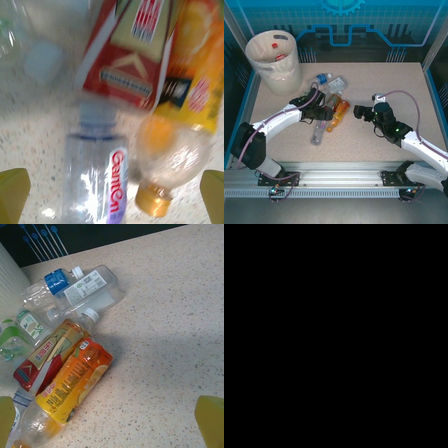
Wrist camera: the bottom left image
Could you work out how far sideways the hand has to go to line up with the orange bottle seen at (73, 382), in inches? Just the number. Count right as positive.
-1.6
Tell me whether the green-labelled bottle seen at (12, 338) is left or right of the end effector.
left
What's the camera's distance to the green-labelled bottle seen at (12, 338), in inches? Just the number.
14.6
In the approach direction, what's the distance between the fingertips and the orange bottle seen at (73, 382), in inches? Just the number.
5.4
